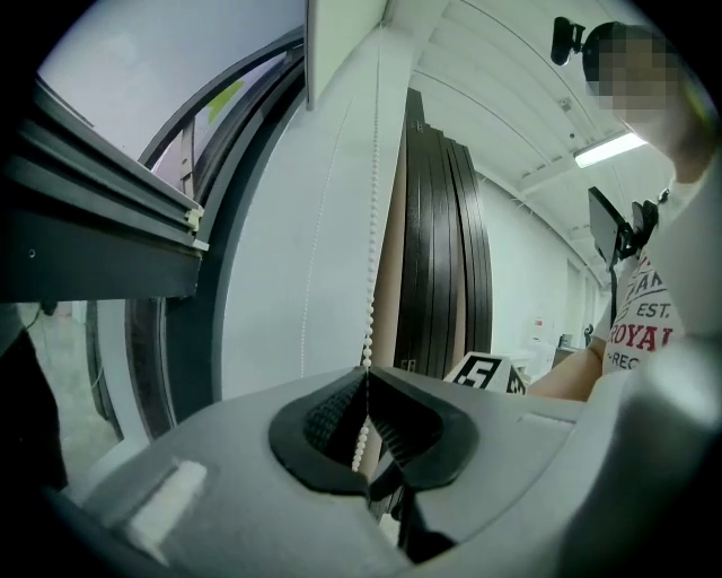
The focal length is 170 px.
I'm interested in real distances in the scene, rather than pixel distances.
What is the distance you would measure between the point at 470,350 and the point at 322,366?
48.6 centimetres

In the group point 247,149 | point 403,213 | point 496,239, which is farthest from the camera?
point 496,239

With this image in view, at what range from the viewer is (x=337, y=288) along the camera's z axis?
0.914 ft

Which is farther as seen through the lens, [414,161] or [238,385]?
[414,161]

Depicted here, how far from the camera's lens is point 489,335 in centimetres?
50.3

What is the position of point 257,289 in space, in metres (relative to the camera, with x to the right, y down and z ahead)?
(-0.173, 0.005, 0.254)

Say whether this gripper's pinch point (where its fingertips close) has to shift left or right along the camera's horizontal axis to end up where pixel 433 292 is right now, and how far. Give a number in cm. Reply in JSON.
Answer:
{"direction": "right", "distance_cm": 19.7}

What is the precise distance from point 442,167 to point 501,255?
5.460 ft

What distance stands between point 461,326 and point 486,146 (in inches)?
79.74

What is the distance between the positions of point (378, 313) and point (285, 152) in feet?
1.218

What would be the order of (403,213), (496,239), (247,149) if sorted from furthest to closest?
(496,239) > (403,213) > (247,149)

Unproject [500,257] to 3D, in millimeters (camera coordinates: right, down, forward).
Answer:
(1523, -314, 1571)

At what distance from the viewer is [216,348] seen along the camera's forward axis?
217 millimetres

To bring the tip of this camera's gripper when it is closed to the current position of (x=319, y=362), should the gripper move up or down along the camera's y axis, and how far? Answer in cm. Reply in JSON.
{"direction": "down", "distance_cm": 7.8}

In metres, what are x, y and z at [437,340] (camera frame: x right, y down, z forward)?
(0.221, 0.161, 0.469)

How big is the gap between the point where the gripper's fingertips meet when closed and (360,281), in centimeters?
18.6

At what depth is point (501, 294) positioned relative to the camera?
1.543 m

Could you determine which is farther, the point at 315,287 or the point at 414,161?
the point at 414,161

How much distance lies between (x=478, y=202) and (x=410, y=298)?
19.89 inches

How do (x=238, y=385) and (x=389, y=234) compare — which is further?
(x=389, y=234)

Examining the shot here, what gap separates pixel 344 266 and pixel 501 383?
0.261 meters

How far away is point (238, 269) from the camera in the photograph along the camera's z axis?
246 millimetres

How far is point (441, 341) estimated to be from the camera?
47.2 centimetres

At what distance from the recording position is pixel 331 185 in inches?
10.91

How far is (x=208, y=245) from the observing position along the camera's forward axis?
0.197m

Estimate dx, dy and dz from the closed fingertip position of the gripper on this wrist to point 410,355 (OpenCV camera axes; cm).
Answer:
(9.3, 9.4, 23.3)

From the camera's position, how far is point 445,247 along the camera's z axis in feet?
1.583
